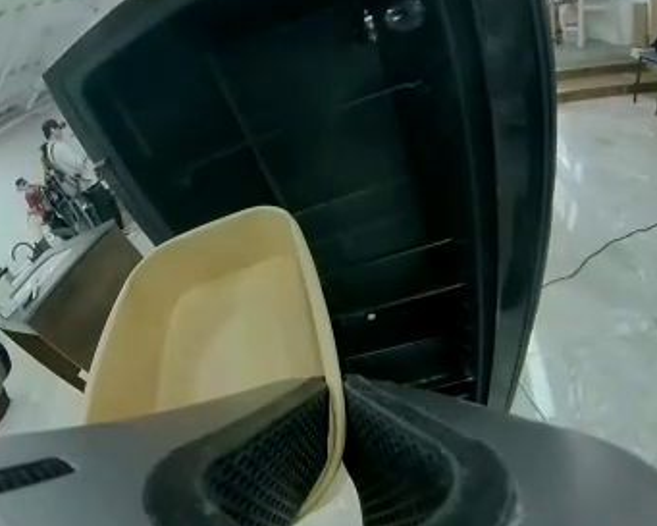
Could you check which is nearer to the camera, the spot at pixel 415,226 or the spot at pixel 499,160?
the spot at pixel 499,160
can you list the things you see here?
a cream plastic tub, dark gripper fingers, a large black shell-like compartment, a brown desk, a couple of people, a cable on the floor and some furniture in the back.
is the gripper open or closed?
closed on a tub's rim
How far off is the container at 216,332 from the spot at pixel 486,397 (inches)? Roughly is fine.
23 inches
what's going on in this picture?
a gripper is holding a cream-colored plastic tub by its rim in front of a big black open compartment, with people and a desk in the background of a shiny-floored room.
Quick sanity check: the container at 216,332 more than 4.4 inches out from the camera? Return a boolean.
true
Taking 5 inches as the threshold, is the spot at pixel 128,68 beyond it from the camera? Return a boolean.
true
